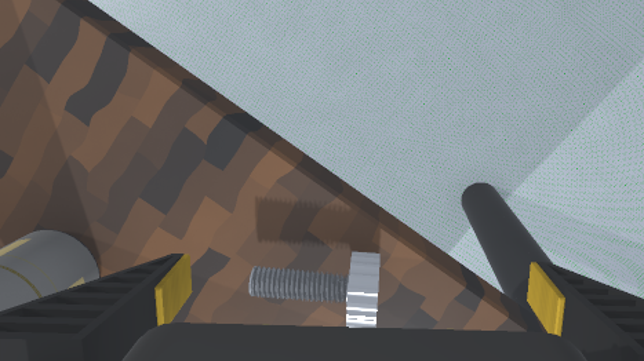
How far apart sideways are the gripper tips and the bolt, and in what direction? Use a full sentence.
The left/right displacement of the bolt relative to the tool tip is 1.7 centimetres left.

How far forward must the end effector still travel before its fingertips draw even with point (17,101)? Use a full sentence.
The gripper's remaining advance to be level with point (17,101) is 11.3 centimetres.

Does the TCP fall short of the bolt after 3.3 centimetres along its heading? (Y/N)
Y

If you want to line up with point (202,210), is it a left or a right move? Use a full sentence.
From the hand's current position, point (202,210) is to the left.

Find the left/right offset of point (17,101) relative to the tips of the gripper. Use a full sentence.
To line the gripper up with point (17,101), it needs to move 18.5 centimetres left.

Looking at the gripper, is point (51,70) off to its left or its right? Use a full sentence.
Measured against the claw, point (51,70) lies left.

